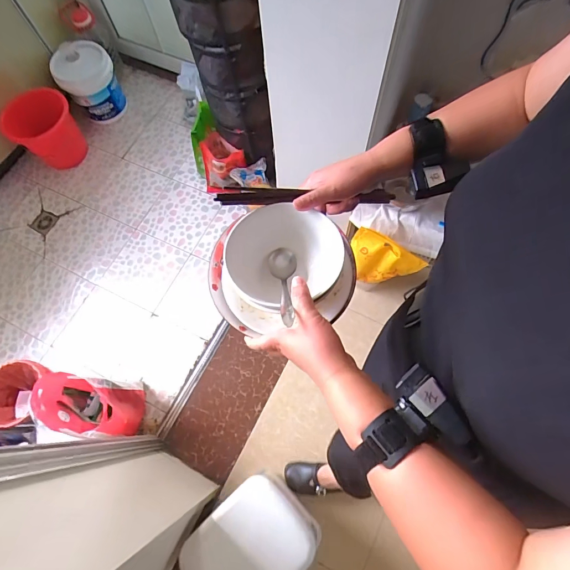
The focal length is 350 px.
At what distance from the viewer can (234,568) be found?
0.908 meters

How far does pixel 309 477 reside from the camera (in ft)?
3.697

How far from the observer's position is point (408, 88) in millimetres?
1198

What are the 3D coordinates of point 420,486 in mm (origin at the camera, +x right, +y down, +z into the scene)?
(106, 156, 275)

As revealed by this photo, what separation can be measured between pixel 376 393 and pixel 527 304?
0.155 m

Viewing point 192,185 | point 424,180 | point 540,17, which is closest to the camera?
point 424,180

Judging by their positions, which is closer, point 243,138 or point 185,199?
point 243,138

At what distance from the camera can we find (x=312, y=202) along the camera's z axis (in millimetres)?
432

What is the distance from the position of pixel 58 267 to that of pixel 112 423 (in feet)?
2.988

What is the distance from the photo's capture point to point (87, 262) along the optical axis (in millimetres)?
1648

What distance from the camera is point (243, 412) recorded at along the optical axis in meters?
1.301

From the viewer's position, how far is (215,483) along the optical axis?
119.2 cm

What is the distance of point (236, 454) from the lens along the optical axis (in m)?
1.259

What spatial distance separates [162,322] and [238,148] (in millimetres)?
800

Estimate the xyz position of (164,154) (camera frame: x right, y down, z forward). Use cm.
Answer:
(-61.9, -66.8, 180.9)

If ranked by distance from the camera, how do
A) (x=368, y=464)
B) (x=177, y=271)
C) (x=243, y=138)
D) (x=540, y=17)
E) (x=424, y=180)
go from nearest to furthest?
(x=368, y=464)
(x=424, y=180)
(x=540, y=17)
(x=243, y=138)
(x=177, y=271)

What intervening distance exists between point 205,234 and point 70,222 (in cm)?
65.7

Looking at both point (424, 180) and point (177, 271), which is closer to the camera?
point (424, 180)

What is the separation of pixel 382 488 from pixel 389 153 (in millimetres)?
366

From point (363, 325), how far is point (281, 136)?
74.9 cm

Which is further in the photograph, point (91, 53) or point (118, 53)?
point (118, 53)

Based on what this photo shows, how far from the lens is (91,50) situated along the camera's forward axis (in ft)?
5.404

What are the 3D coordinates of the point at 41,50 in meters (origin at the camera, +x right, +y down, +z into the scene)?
(-1.139, -1.097, 1.654)
